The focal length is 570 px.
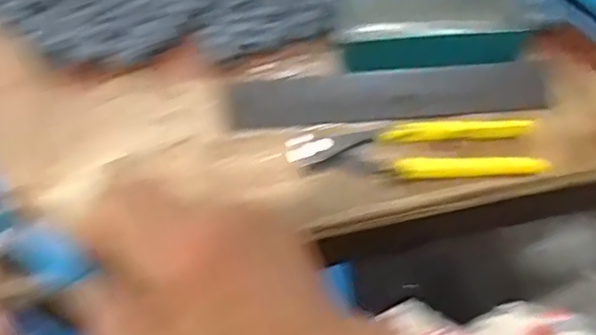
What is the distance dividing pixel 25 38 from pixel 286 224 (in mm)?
289

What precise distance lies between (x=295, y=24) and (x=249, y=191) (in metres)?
0.167

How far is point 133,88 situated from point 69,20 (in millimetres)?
106

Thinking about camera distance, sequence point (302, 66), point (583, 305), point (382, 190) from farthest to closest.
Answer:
point (583, 305) > point (302, 66) > point (382, 190)

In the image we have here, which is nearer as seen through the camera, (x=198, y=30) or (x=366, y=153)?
(x=366, y=153)

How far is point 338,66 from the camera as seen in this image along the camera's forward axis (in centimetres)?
45.7

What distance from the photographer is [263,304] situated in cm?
18.6

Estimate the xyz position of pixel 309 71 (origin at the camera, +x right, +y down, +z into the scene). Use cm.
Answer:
(0.9, -7.7, 45.5)

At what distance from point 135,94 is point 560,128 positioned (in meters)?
0.327

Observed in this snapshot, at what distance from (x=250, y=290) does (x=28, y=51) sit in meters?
0.382

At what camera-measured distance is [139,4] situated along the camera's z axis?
0.501 m

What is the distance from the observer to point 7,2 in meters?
0.511

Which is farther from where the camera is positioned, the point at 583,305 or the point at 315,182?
the point at 583,305

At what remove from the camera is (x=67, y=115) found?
434 millimetres

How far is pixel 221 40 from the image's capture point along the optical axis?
46.9 centimetres

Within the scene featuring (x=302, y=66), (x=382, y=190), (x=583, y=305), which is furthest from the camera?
(x=583, y=305)

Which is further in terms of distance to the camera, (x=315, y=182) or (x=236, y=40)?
(x=236, y=40)

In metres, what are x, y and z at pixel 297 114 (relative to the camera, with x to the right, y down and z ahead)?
(0.000, -0.043, 0.456)

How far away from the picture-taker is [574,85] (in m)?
0.452

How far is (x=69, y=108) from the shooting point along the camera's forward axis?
437 millimetres

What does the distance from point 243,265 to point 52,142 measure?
0.932 ft

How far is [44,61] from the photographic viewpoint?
468mm

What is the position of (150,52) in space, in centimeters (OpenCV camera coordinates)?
(-12.2, -9.5, 46.9)
